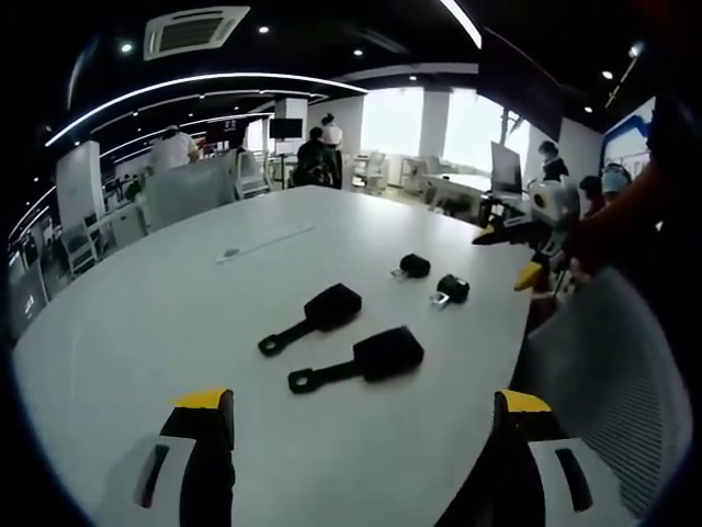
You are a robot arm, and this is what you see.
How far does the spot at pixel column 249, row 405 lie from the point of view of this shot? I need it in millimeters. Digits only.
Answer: 210
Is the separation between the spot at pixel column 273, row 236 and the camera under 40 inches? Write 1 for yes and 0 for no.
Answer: 1
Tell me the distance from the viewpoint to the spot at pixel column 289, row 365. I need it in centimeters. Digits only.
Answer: 26.3
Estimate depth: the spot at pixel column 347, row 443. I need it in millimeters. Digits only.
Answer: 187
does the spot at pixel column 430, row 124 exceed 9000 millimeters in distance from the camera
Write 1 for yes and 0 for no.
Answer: 0
